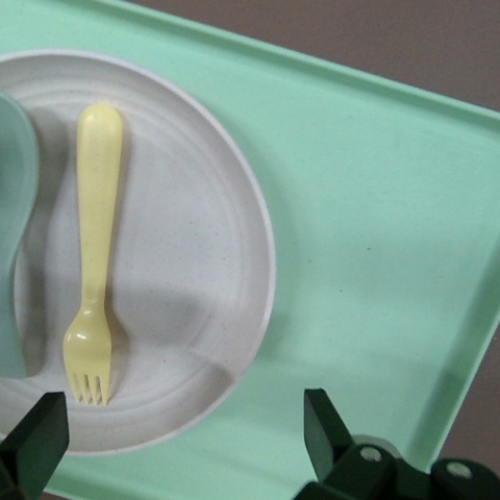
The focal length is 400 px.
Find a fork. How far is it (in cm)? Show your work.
Position in the image: (96, 261)
Opposite edges: (85, 402), (100, 104)
Apparent size = √((100 − 85)² + (402 − 104)²) = 298 px
Real size ≈ 15.8 cm
Distance from the camera = focal length × real size / apparent size = 400 × 15.8 / 298 = 21.2 cm
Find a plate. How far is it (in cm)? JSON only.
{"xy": [179, 261], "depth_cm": 21.1}
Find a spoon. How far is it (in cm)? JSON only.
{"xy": [2, 229], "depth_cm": 20.1}
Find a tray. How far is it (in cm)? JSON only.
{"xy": [378, 207], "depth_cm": 20.2}
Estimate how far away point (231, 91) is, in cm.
19.6
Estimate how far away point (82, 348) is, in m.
0.210
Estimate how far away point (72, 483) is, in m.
0.239
